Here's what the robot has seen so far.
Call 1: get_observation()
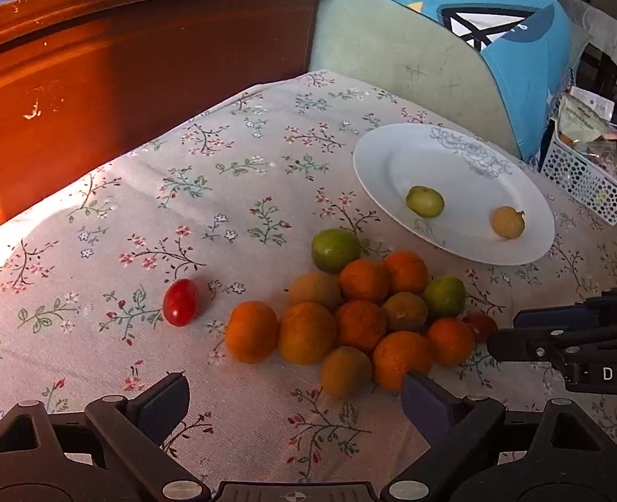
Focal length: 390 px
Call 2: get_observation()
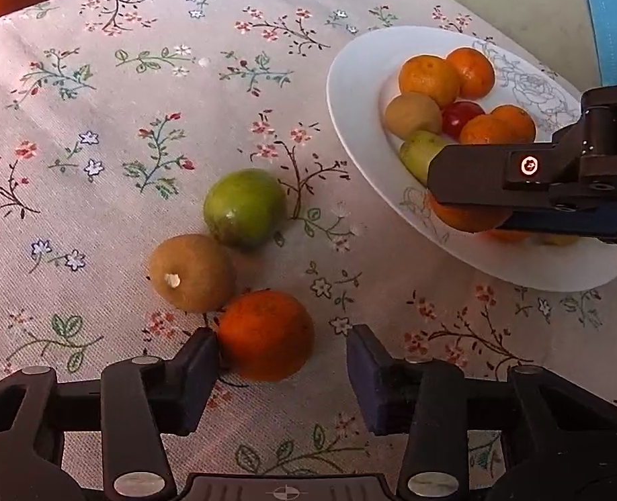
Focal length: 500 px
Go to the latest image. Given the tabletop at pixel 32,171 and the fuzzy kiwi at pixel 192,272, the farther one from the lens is the tabletop.
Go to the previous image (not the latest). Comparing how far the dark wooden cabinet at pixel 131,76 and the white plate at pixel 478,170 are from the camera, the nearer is the dark wooden cabinet.
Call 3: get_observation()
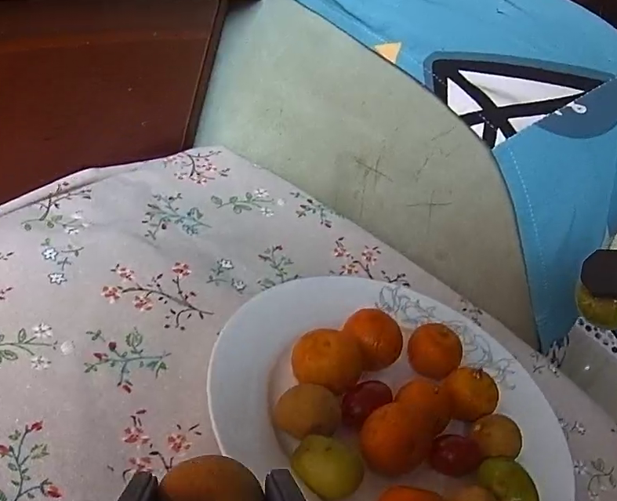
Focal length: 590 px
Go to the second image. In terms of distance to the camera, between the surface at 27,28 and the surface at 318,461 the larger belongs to the surface at 27,28.
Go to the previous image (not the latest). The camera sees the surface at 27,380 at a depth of 8.7 cm.
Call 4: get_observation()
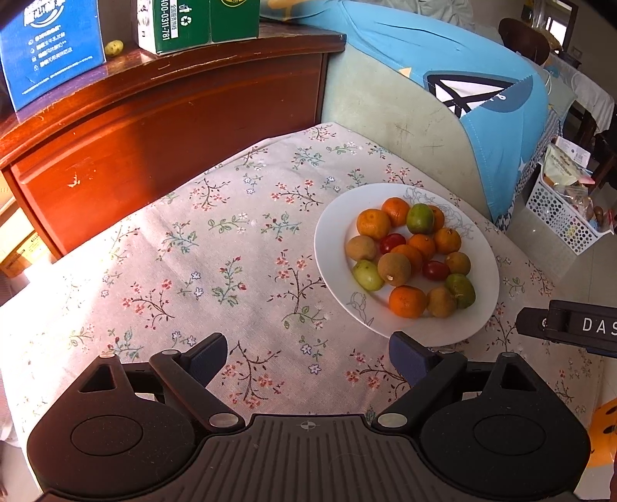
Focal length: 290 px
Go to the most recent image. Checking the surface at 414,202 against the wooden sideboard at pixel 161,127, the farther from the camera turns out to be the surface at 414,202.
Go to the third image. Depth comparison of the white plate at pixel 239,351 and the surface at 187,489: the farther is the white plate at pixel 239,351.
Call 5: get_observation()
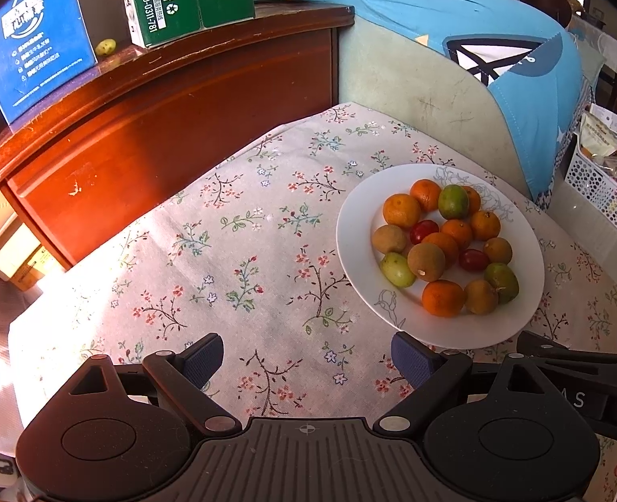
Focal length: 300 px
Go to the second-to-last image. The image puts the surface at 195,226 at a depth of 29.3 cm.
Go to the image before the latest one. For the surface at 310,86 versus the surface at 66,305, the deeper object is the surface at 310,86.
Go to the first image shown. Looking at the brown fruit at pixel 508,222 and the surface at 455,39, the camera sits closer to the brown fruit at pixel 508,222.
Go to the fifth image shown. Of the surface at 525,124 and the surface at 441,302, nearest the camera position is the surface at 441,302.
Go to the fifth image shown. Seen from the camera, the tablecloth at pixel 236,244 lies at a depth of 27.5 cm.
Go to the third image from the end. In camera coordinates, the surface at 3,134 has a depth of 30.8 cm.
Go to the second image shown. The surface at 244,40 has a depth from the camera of 28.2 cm.
